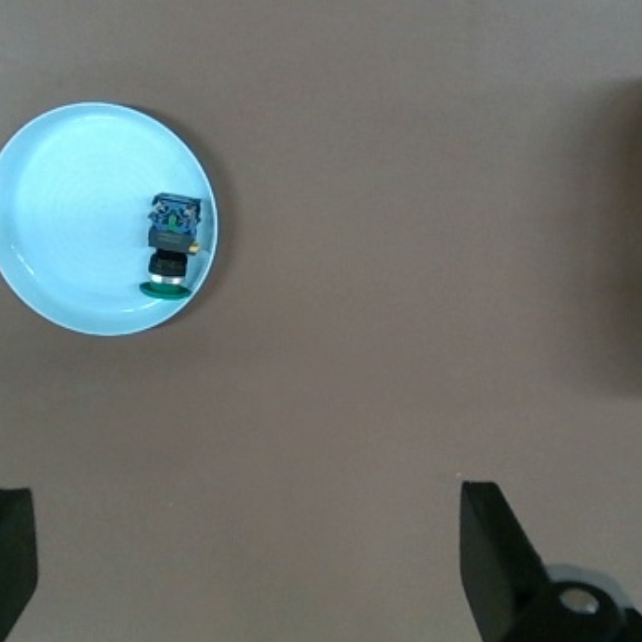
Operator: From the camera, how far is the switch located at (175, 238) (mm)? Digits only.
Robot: 542
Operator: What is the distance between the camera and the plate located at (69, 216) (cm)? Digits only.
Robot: 57.2
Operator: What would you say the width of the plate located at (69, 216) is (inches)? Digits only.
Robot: 7.3
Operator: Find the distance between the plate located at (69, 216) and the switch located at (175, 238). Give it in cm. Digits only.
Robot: 9.6
